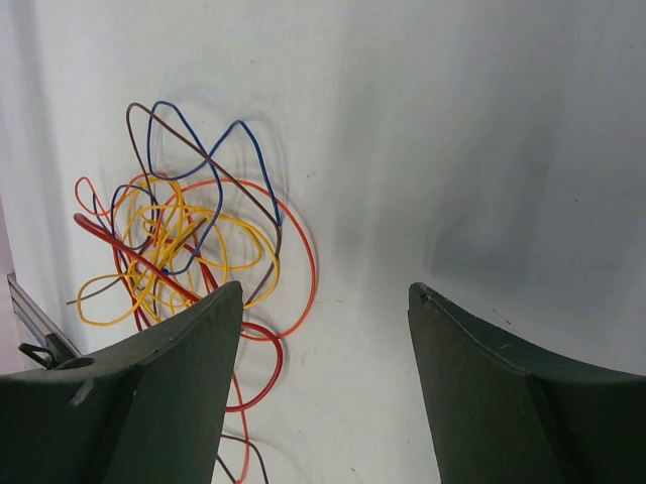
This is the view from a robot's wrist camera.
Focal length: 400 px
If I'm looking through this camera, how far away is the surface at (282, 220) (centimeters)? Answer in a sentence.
Looking through the camera, the surface at (282, 220) is about 20.7 cm away.
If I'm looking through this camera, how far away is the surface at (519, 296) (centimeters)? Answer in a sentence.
Looking through the camera, the surface at (519, 296) is about 13.8 cm away.
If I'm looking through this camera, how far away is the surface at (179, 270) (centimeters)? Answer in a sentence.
Looking through the camera, the surface at (179, 270) is about 27.5 cm away.
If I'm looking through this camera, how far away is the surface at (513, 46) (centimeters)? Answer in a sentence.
Looking through the camera, the surface at (513, 46) is about 12.4 cm away.
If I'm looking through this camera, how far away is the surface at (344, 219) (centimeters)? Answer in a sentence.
Looking through the camera, the surface at (344, 219) is about 18.1 cm away.
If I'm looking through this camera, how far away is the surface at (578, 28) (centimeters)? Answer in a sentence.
Looking through the camera, the surface at (578, 28) is about 11.2 cm away.
